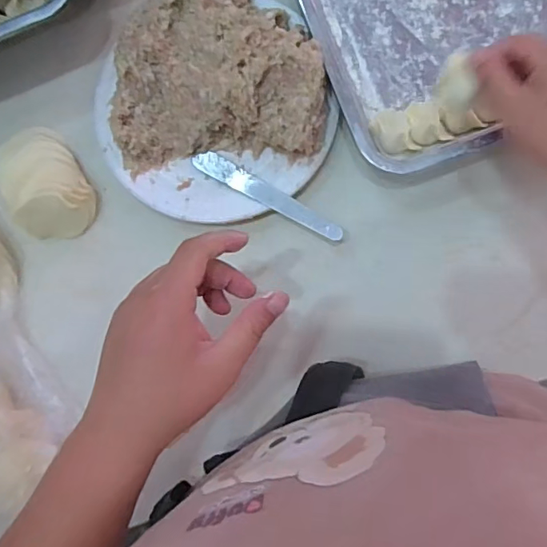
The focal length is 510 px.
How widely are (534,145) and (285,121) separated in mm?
203

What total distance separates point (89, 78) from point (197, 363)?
33.4 centimetres

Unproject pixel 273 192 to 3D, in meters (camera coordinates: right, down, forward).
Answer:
(0.001, -0.077, 0.451)

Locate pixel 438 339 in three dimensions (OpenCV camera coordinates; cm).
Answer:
(14.6, 5.3, 45.0)

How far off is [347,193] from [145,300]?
0.762 feet

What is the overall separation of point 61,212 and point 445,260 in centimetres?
34.8

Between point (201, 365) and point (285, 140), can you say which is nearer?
point (201, 365)

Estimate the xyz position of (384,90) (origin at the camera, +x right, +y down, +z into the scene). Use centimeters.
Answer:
(10.6, -17.7, 45.5)

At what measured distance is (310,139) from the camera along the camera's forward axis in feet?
1.39

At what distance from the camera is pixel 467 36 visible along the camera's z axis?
44.7cm

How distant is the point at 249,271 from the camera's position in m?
0.47

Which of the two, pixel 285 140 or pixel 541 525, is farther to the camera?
pixel 285 140

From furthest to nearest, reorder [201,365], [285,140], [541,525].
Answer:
[285,140], [201,365], [541,525]

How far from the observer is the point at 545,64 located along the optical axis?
0.29 meters

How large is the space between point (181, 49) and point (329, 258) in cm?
23.1

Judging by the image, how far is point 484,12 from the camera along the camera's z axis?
1.468 feet

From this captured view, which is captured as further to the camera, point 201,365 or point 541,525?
point 201,365

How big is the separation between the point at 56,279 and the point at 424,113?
1.207 ft

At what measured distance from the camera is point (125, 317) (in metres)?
0.30

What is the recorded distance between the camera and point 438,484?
0.20 metres

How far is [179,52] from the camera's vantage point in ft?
1.42

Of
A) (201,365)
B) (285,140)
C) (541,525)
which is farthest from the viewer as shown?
(285,140)

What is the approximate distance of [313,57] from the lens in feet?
1.33
